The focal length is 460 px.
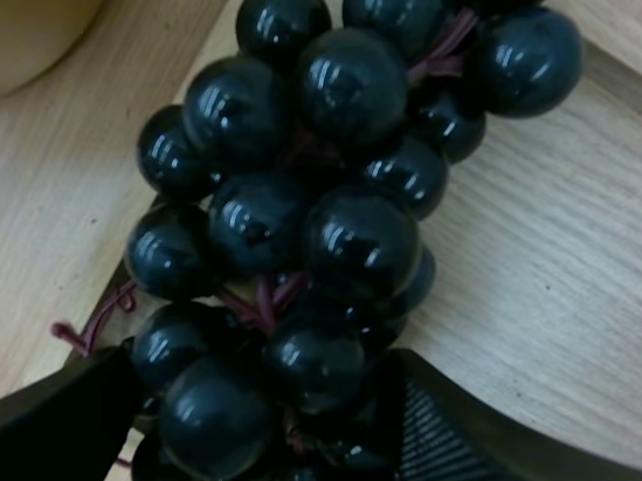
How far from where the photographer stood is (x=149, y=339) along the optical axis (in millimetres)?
89

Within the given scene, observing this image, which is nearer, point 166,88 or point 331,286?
point 331,286

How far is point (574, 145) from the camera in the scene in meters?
0.12

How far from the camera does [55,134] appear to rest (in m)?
0.14

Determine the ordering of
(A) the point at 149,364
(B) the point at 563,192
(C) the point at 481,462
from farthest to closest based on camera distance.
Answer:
(B) the point at 563,192
(A) the point at 149,364
(C) the point at 481,462

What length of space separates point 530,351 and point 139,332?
104 mm

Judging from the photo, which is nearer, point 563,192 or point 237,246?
point 237,246

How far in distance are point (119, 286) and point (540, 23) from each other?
0.12 metres

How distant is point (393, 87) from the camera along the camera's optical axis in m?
0.07

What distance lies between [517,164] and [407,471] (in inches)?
3.19

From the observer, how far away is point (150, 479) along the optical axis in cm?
9.7

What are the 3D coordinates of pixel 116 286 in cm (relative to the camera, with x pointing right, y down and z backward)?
(-5.6, 1.3, -12.3)

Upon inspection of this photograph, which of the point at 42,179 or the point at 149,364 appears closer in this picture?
the point at 149,364

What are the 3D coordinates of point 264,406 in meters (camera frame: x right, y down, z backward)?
(-0.010, 0.029, -0.079)

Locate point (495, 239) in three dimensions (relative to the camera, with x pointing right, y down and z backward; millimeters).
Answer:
(48, 0, -125)

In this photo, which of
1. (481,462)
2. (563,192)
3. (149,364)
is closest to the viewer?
(481,462)

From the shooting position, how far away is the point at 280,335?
0.270 feet

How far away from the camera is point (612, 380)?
0.422 feet

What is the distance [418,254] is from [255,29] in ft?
0.17

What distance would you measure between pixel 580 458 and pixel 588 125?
0.09 metres

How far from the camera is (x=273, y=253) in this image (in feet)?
0.26

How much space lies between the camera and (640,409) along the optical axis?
12.9 centimetres
